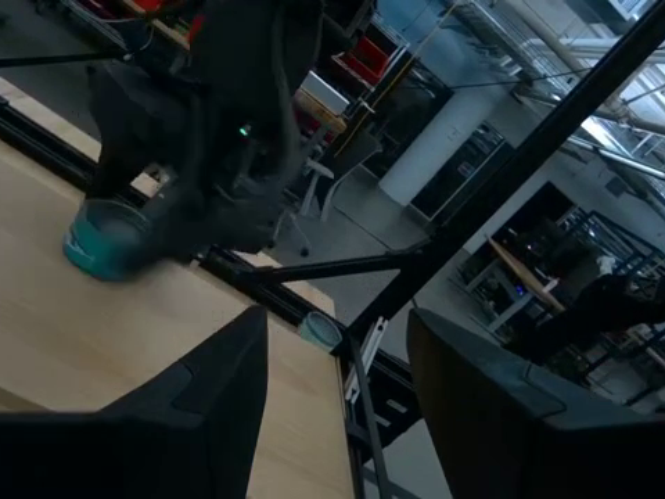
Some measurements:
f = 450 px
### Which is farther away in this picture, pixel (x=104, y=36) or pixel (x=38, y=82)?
pixel (x=104, y=36)

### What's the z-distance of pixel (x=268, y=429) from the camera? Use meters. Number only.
0.3

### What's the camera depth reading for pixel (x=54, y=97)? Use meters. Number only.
2.7

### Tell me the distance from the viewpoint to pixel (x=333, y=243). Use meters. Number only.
3.8

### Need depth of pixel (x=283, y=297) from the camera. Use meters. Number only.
0.8

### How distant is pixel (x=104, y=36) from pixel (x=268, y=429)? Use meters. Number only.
4.0

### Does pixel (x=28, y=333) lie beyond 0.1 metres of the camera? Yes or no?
yes

